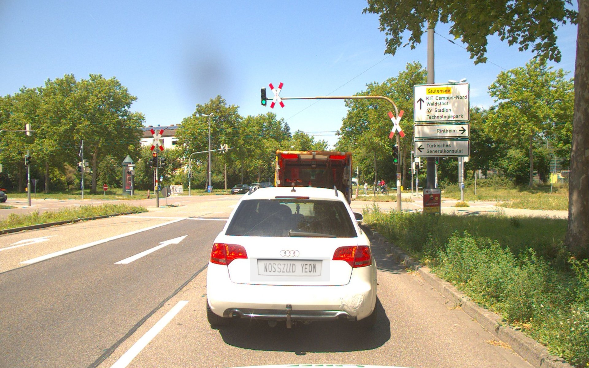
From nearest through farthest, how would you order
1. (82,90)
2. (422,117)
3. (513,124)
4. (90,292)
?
(90,292) < (422,117) < (513,124) < (82,90)

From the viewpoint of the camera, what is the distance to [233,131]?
76.8 meters

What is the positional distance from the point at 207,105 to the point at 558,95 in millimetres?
50606

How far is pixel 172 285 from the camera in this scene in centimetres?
721

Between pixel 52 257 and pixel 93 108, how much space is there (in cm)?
6003

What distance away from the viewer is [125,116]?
70120 mm

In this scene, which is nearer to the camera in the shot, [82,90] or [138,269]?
[138,269]

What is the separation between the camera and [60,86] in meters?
67.8

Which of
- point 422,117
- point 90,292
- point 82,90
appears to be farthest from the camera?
point 82,90

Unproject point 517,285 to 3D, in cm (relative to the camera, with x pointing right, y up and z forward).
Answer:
(233, -106, 529)

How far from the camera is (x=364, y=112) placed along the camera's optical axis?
68736 mm

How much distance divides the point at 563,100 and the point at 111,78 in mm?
56906

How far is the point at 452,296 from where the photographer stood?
657 centimetres

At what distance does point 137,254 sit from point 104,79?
68.5m

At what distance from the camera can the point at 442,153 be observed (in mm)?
18354

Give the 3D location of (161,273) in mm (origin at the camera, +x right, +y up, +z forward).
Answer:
(-2283, -1468, 8228)

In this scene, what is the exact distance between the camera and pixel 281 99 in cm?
2530

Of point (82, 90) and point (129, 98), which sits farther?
point (129, 98)

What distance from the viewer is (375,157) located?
236 feet

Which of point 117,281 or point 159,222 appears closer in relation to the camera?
point 117,281

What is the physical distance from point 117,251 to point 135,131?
6246 centimetres

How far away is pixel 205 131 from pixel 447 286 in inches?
2723

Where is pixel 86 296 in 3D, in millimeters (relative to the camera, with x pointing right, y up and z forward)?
(-2839, -1461, 6589)
